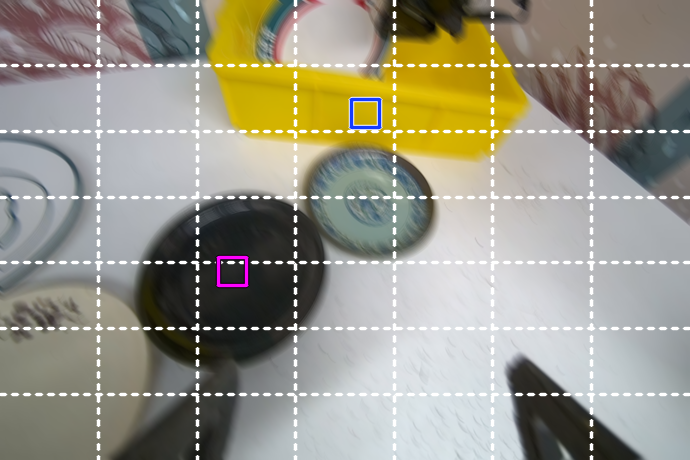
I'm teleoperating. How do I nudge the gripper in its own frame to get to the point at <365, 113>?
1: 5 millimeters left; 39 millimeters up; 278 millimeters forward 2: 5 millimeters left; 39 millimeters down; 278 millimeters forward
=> 1
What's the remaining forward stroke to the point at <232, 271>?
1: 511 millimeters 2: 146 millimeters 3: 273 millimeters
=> 2
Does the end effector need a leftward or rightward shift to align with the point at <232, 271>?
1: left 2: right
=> 1
